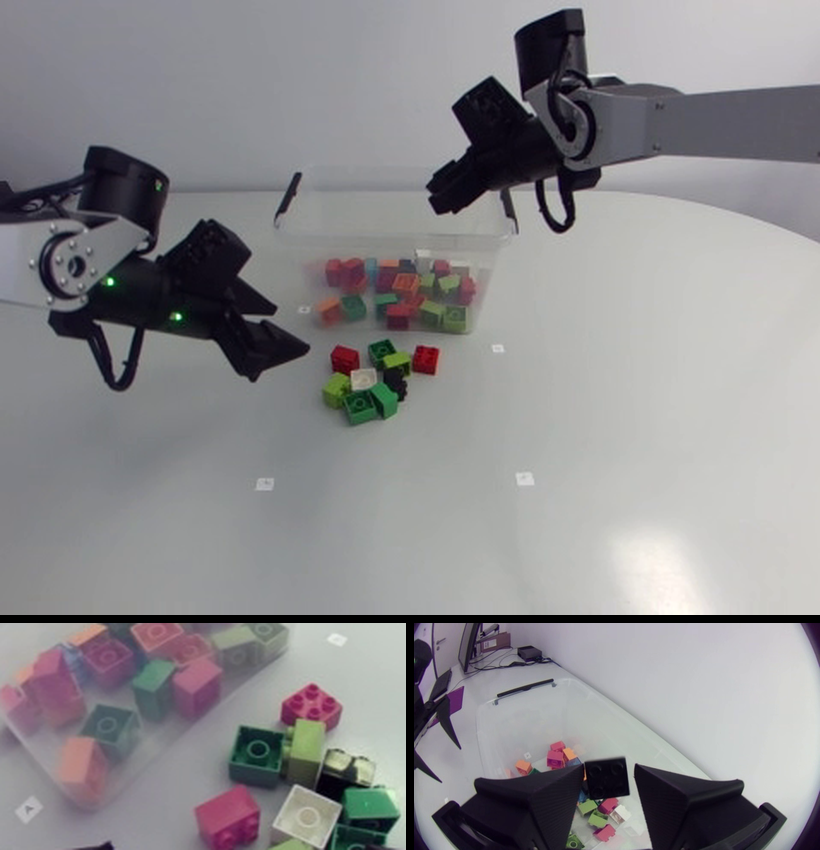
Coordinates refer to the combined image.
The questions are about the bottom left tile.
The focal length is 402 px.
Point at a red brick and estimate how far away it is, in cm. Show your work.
Position in the image: (228, 818)
Endpoints: (201, 837), (257, 807)
Span in pixels = √((257 − 201)² + (837 − 807)²) = 64 px
Real span ≈ 3.5 cm
Depth = focal length × real span / span in pixels = 402 × 3.5 / 64 = 22.0 cm
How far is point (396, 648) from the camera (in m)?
0.35
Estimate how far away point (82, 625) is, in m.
0.15
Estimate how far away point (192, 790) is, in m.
0.26
